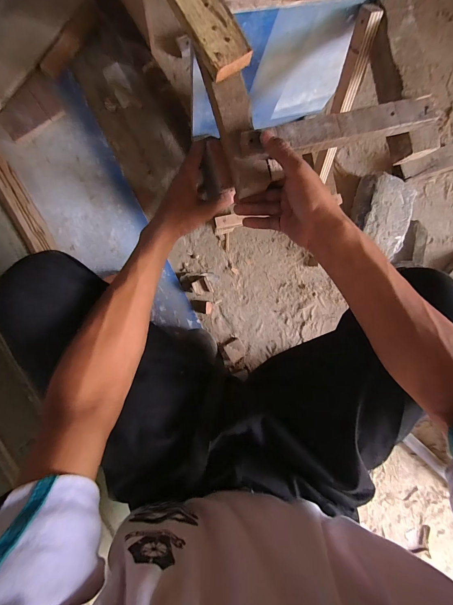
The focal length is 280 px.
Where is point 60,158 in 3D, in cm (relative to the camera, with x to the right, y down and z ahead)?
(-37.1, -32.2, 63.7)

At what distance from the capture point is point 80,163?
639mm

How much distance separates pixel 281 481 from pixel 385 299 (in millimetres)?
295

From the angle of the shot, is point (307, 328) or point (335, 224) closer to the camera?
point (335, 224)

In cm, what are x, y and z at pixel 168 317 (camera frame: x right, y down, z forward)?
(-13.6, 3.5, 67.4)

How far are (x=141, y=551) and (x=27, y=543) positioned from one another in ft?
0.261

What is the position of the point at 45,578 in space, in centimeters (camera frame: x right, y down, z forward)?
(-10.6, 16.2, 16.9)

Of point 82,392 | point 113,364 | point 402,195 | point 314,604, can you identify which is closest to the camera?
point 314,604

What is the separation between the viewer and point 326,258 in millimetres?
320

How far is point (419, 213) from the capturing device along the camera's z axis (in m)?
0.708

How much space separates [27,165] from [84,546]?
2.358 ft

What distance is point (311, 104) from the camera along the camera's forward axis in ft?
1.796

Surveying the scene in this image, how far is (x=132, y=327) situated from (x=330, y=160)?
461 mm

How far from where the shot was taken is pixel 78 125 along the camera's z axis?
0.640 metres

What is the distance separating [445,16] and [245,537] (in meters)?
1.144

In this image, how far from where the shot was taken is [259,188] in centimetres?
34.9

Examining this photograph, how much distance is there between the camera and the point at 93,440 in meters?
0.268

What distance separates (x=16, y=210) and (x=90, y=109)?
11.11 inches

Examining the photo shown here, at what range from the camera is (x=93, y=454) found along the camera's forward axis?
0.863ft

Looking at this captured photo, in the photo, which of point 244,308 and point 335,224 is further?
point 244,308

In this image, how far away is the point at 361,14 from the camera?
354 mm

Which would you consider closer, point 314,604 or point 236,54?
point 314,604

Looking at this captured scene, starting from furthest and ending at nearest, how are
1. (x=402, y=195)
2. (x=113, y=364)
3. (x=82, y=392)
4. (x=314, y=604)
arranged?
(x=402, y=195), (x=113, y=364), (x=82, y=392), (x=314, y=604)
